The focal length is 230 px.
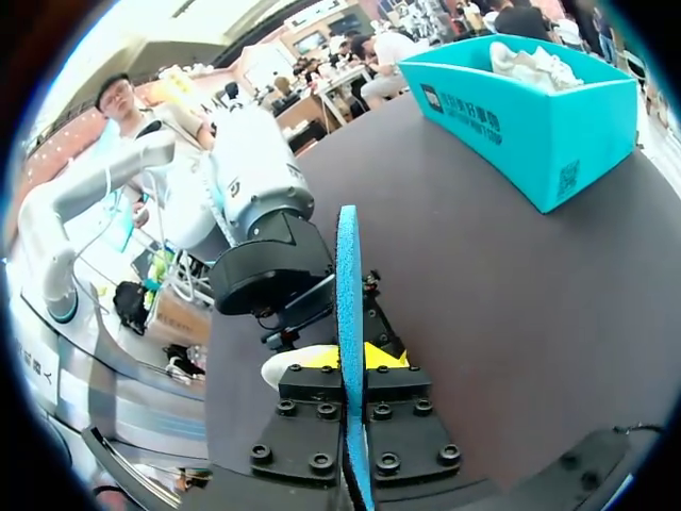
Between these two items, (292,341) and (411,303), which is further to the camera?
(411,303)

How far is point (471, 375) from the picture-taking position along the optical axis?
159 mm

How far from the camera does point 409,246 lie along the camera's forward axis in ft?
0.866

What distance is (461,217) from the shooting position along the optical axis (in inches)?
9.57

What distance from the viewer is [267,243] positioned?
140mm

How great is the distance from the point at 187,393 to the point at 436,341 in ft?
2.753

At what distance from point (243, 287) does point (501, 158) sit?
30.5 cm

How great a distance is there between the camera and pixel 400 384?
0.073m

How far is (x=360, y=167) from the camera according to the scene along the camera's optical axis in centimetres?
41.5

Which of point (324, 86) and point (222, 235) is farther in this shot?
point (324, 86)

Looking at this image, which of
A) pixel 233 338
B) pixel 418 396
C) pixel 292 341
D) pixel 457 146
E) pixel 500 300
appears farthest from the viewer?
pixel 233 338

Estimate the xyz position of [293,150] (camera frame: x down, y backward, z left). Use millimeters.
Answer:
(-1174, -2092, 666)

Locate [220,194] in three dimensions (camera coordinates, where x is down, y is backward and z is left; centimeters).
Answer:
(-7.6, -21.1, 15.2)

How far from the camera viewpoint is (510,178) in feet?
0.728

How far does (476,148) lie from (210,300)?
2097mm

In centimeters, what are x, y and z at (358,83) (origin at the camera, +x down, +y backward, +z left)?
(-192.3, -185.4, -1.9)

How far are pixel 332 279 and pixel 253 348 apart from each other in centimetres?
24.2

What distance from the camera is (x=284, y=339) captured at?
0.649ft

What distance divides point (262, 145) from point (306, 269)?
0.514 ft

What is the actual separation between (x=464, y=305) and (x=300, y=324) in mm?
154

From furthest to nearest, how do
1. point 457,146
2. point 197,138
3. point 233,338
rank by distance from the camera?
1. point 197,138
2. point 233,338
3. point 457,146

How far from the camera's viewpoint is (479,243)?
0.708 feet

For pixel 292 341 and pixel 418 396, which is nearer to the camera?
pixel 418 396
